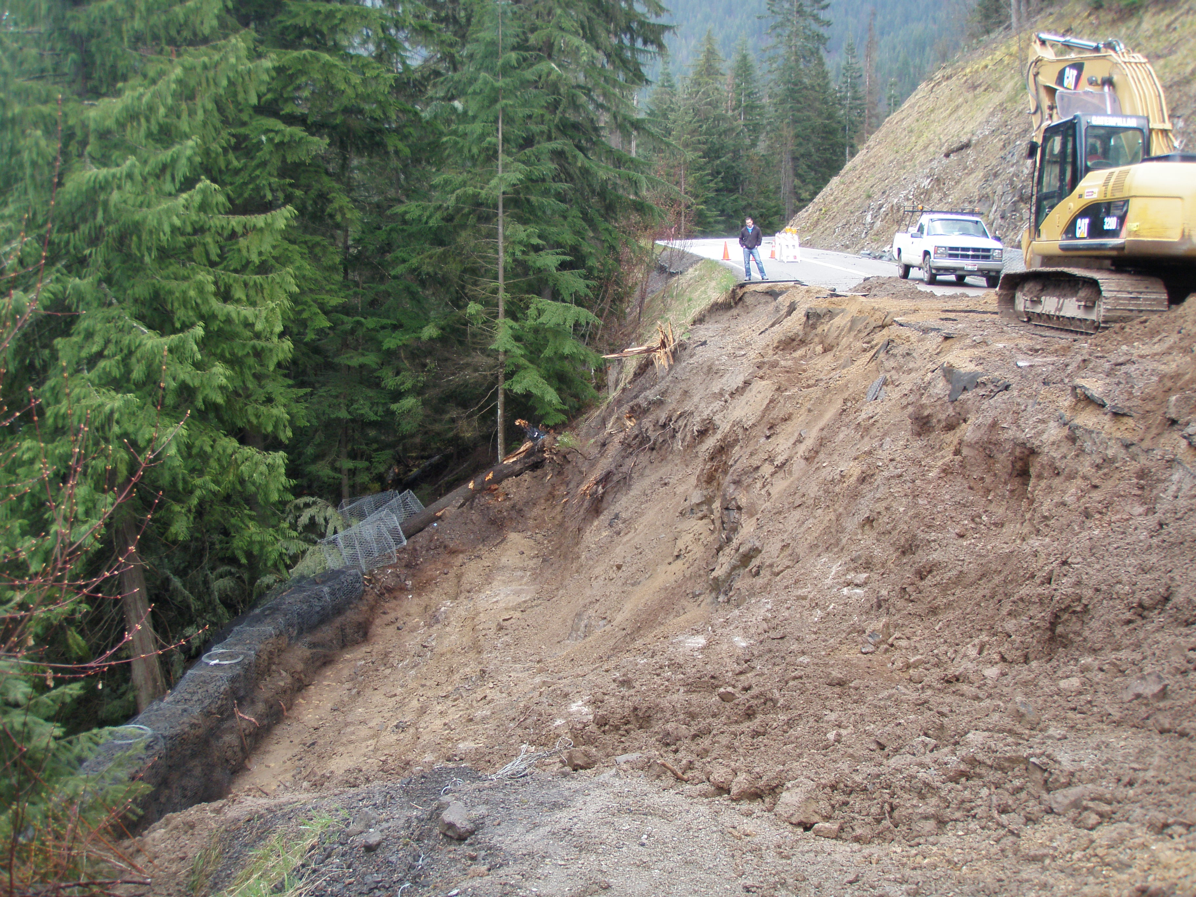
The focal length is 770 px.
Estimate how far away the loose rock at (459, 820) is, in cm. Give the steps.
Edges: (457, 800), (457, 840)
True span ≈ 23.3 cm
Apparent span = 840 - 800 = 40 px
Distance from the camera = focal length · true span / apparent span = 770 · 23.3 / 40 = 448.5 cm
